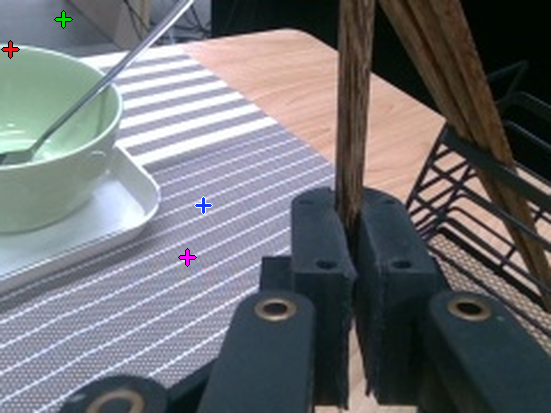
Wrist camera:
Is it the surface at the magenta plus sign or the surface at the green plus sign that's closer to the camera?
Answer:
The surface at the magenta plus sign is closer to the camera.
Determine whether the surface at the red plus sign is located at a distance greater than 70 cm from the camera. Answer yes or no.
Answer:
No.
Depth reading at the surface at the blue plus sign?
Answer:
33.0 cm from the camera.
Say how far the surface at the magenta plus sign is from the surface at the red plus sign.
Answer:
Looks like 16.3 cm.
